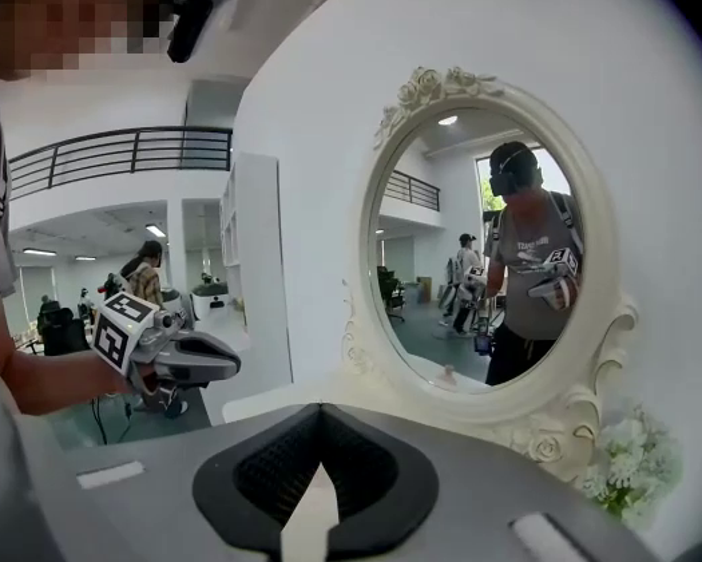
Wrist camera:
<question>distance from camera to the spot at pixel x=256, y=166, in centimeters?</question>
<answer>105.7 centimeters</answer>
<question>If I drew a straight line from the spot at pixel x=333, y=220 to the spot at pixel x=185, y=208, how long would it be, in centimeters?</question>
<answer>386.2 centimeters</answer>
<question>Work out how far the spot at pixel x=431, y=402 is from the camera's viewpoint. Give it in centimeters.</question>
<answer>38.5 centimeters</answer>
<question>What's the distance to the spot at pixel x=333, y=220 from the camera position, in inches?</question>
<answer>26.8 inches</answer>
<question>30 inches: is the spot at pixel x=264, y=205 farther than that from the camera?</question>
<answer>Yes</answer>
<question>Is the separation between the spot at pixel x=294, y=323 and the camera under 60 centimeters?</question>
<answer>No</answer>
